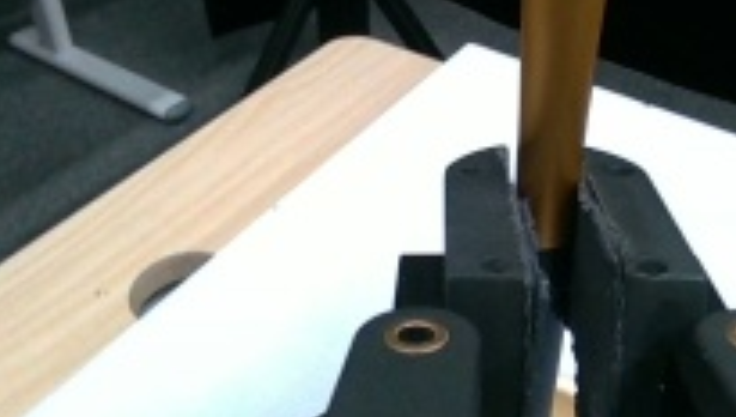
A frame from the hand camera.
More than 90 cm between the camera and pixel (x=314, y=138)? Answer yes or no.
No
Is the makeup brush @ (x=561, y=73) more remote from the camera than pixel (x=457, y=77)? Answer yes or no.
No
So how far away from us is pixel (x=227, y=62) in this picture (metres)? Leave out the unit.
1.834
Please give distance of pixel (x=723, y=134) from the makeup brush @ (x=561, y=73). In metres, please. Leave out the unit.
0.404
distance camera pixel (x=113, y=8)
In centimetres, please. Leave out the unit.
203.4
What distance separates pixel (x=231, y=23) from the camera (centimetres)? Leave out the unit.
166.4
